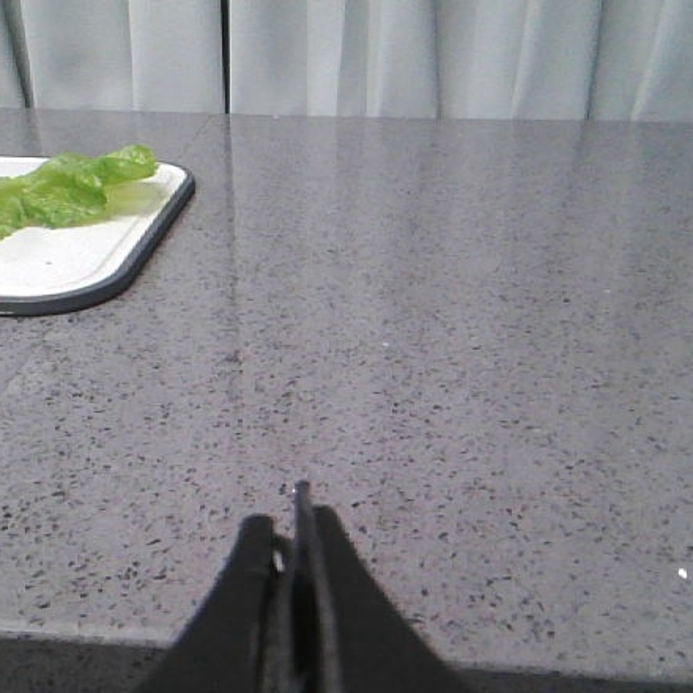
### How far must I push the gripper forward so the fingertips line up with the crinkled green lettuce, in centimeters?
35.5 cm

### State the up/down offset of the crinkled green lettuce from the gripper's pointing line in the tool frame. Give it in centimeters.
up by 0.4 cm

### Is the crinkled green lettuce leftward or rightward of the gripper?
left

